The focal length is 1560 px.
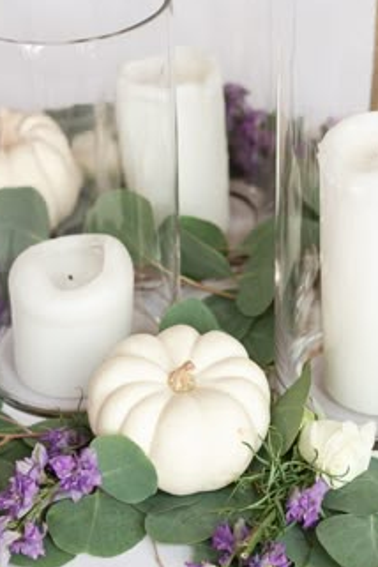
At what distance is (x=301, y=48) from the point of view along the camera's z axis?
0.89 metres

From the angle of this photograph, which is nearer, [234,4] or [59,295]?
[59,295]

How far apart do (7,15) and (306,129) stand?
21 cm

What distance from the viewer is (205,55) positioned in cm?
110

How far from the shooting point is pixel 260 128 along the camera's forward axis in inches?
44.8

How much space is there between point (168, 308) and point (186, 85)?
165 mm

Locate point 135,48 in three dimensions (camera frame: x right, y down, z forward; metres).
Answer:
(-0.03, -0.14, 0.91)

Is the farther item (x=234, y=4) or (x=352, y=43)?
(x=234, y=4)

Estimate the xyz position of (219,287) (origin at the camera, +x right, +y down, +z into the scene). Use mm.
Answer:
(21, 2, 1060)

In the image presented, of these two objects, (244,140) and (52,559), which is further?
(244,140)

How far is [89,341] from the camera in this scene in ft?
3.08

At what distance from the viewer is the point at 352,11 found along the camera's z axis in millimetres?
891

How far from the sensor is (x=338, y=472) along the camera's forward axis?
2.78ft

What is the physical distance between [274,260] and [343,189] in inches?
6.8

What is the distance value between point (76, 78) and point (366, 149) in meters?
0.18

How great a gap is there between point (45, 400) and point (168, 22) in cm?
24

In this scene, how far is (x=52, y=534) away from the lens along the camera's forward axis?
0.85 m

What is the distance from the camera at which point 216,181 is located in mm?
1091

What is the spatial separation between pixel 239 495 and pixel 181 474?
0.04 meters

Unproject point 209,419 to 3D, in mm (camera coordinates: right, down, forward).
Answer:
(11, 73, 840)

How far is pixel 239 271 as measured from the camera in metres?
1.07
